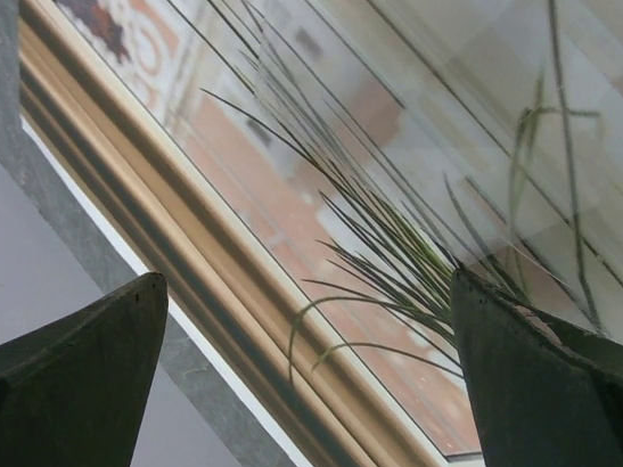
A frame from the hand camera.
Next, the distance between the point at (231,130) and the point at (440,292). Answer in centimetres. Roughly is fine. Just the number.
10

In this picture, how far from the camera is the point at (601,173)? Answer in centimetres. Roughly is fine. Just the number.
11

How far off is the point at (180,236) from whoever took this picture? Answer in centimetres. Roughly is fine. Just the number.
25

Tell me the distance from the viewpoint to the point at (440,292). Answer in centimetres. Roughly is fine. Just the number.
16

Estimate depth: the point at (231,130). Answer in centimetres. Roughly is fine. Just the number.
19

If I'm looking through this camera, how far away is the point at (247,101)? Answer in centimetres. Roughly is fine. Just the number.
17

